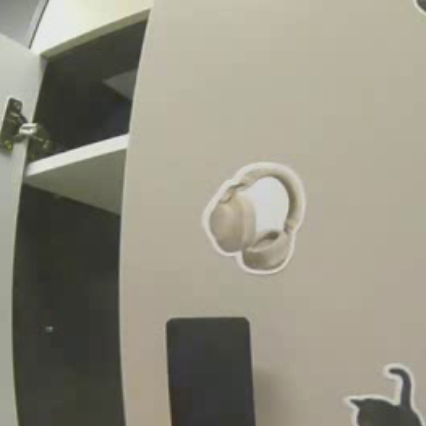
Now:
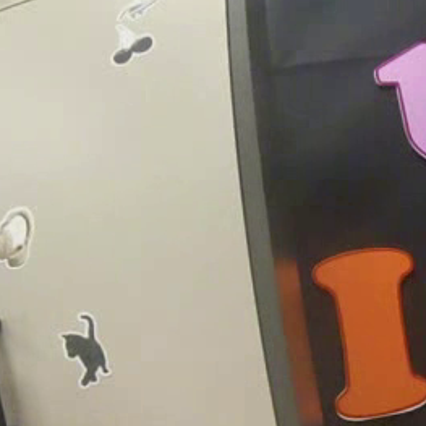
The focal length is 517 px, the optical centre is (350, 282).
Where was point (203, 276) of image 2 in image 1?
out of view
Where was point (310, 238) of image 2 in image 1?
out of view
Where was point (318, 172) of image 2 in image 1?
out of view
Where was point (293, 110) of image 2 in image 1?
out of view
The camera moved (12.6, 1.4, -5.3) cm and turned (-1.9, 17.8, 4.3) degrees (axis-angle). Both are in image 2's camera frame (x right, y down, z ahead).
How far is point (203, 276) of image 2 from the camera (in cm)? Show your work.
In image 1: out of view, so can't triangulate
Depth: about 35.7 cm
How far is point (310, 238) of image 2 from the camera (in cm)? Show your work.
In image 1: out of view, so can't triangulate
Depth: about 88.1 cm
